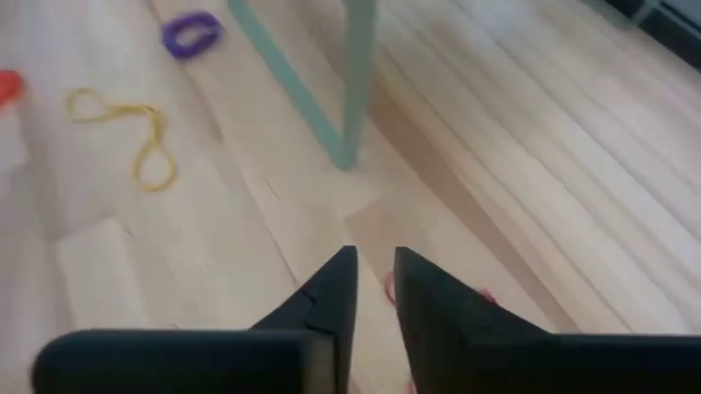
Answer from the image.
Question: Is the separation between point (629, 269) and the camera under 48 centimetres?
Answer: Yes

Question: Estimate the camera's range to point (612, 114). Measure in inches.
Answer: 11

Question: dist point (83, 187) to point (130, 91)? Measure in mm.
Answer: 93

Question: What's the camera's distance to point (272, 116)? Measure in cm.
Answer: 29

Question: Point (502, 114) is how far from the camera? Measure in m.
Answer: 0.29

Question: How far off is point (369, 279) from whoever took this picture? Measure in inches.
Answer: 9

